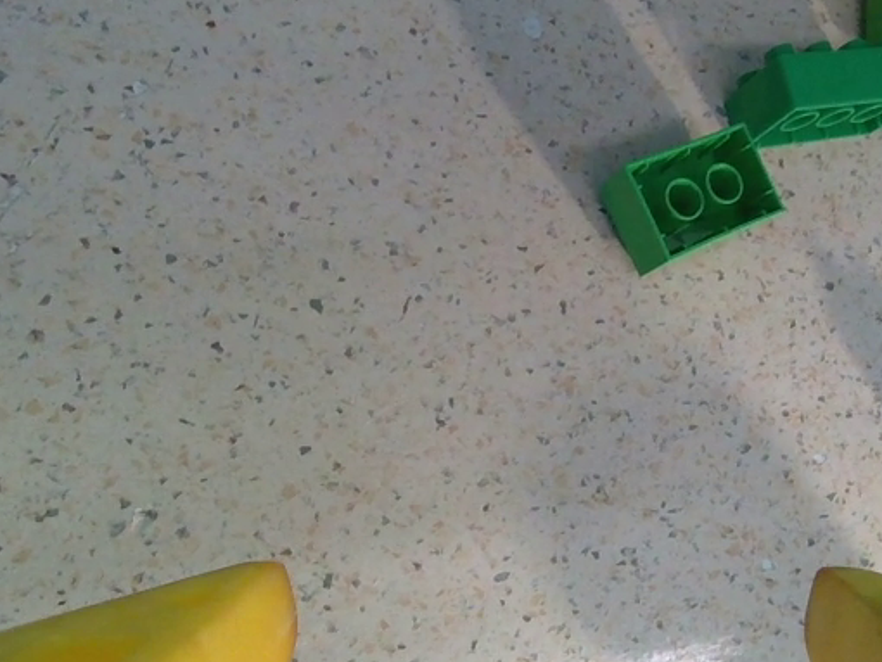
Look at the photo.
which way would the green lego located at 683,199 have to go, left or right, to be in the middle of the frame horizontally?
left
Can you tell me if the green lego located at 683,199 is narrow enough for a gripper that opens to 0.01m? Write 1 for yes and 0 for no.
0
